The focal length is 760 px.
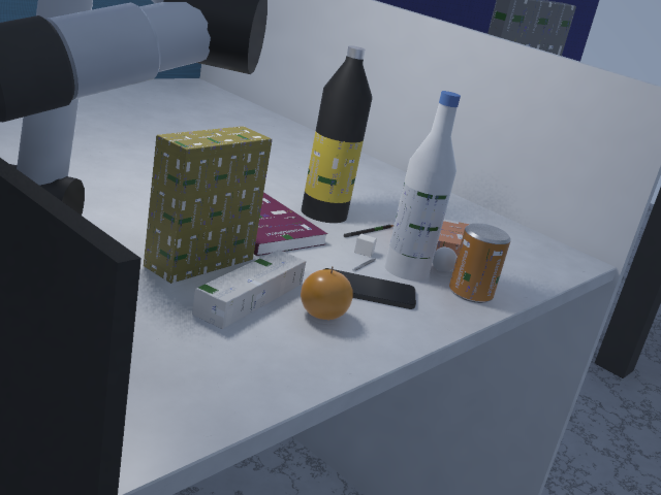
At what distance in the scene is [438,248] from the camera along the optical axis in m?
1.34

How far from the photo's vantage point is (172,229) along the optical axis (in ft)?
3.44

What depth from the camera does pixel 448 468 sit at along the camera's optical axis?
6.065 ft

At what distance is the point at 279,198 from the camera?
4.803 feet

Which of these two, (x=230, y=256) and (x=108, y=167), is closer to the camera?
(x=230, y=256)

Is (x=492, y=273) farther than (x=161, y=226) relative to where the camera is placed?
Yes

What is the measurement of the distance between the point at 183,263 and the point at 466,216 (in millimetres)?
703

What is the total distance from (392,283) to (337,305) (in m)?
0.19

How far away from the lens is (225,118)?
1.91 meters

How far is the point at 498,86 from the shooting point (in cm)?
157.9

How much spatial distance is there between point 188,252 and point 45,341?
0.41 meters

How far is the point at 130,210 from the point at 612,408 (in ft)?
6.75

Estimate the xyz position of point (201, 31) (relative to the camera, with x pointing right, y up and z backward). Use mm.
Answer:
(-108, 181, -647)

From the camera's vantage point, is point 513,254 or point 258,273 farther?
point 513,254

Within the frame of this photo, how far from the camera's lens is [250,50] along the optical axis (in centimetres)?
66.2

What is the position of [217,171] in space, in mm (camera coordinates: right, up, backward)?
(-155, 104, -1057)

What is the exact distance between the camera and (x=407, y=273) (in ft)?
4.03
